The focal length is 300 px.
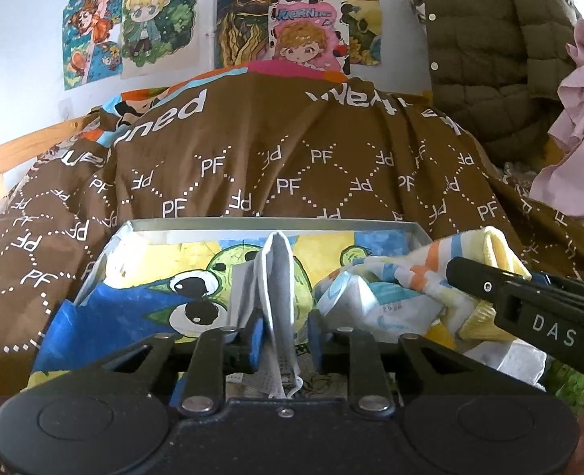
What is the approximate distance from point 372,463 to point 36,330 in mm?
258

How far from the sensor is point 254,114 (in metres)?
0.430

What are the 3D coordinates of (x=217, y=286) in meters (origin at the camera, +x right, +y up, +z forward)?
(-0.073, -0.048, 0.286)

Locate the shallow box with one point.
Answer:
(267, 224)

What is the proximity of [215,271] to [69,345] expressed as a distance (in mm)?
166

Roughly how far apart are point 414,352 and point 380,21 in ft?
3.378

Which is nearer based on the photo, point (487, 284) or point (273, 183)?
point (487, 284)

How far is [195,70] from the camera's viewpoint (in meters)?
0.785

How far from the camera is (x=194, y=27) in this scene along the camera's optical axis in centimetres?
71.7

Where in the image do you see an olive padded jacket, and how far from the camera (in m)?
[483, 48], 0.473 m

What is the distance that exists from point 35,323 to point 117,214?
0.196 metres

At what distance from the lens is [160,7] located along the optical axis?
66.4 cm

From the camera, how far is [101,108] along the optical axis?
603mm

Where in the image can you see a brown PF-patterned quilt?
(283, 160)

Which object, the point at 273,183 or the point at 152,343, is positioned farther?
the point at 273,183

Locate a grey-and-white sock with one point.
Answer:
[277,281]

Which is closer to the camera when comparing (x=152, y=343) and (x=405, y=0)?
(x=152, y=343)

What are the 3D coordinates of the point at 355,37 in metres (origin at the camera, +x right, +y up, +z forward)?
(0.203, 0.629, 0.780)

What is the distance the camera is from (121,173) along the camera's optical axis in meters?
0.375

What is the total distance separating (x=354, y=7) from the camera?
729 millimetres

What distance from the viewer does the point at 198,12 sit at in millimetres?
693
